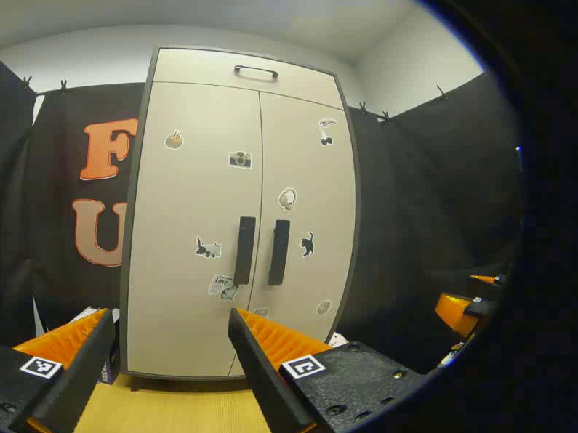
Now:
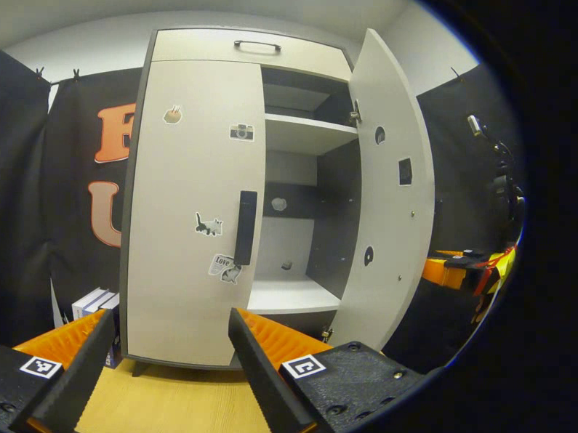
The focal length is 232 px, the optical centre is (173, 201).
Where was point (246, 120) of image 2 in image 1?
[245, 147]
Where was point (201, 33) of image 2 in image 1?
[202, 55]
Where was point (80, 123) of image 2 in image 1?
[65, 137]
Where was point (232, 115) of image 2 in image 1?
[231, 143]
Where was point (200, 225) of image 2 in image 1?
[200, 248]
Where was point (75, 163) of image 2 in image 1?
[59, 179]
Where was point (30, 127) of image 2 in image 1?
[14, 139]
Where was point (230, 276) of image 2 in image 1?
[228, 294]
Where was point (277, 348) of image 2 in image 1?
on the gripper
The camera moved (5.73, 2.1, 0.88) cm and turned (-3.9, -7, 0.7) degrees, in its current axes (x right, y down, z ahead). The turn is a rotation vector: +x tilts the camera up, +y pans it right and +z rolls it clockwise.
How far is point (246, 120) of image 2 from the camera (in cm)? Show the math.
In image 1: (245, 147)
Lens distortion: too large to triangulate
Estimated depth ~ 41.5 cm
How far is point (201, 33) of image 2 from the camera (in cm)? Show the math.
In image 1: (202, 55)
Lens distortion: too large to triangulate
Estimated depth ~ 44.5 cm
